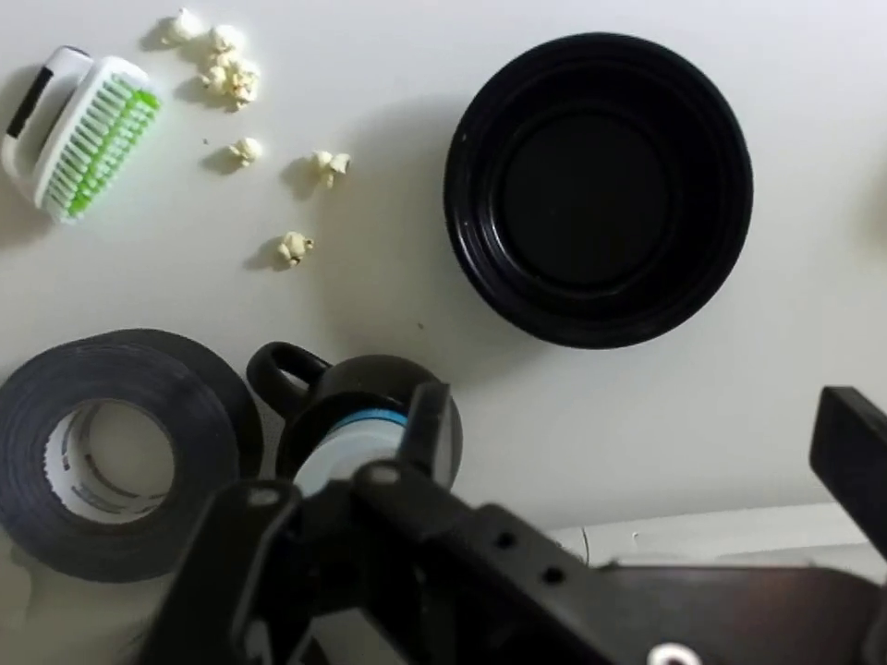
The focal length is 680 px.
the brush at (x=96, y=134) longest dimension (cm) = 10.1
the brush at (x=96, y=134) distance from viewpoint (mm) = 397
